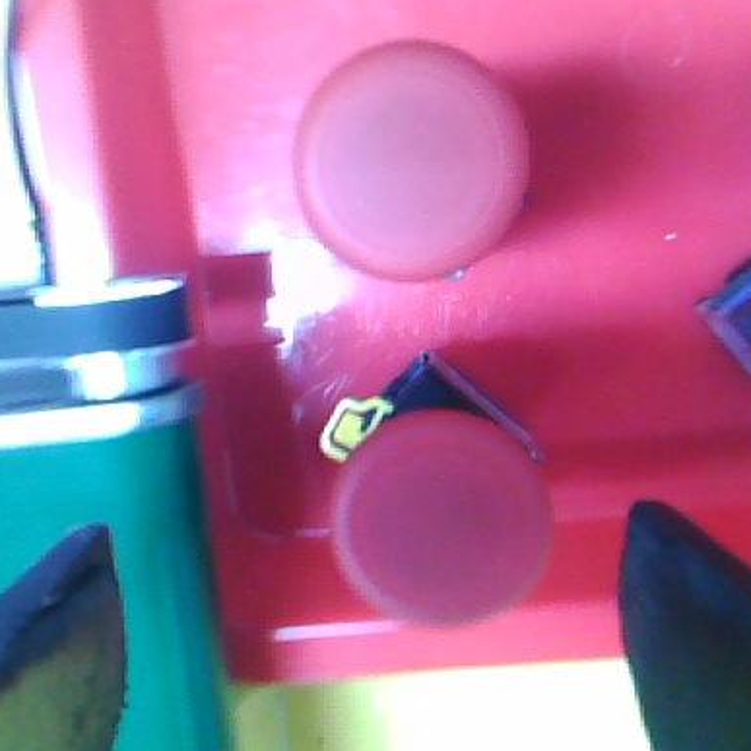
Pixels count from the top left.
<question>In the direction the gripper is pointing, how far off is the red tray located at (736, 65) (inches)?</question>
<answer>5.0 inches</answer>
<question>Which way is the red button located at (441, 521) from the gripper, left or right?</question>
<answer>right</answer>
<question>Up or down in my own frame, to aim at the red tray?</question>
<answer>up</answer>
